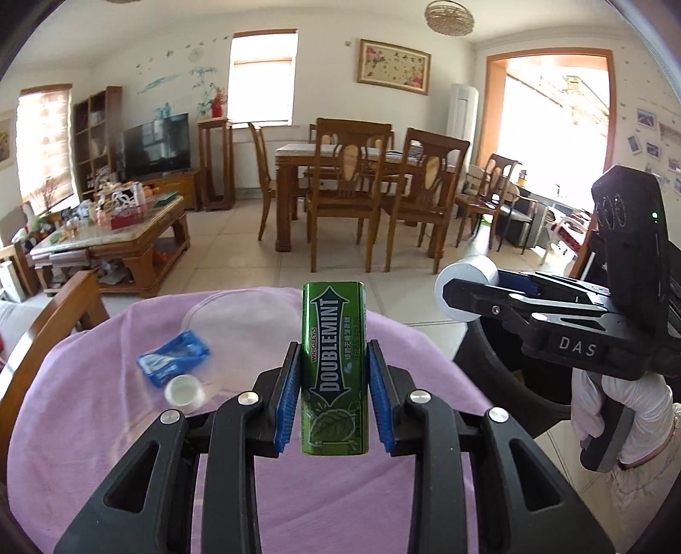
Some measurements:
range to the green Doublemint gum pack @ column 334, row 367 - 11 cm
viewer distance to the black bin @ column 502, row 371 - 25 cm
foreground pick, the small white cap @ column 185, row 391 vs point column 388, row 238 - the small white cap @ column 185, row 391
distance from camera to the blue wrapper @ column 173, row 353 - 25 cm
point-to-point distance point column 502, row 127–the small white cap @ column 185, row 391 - 405 cm
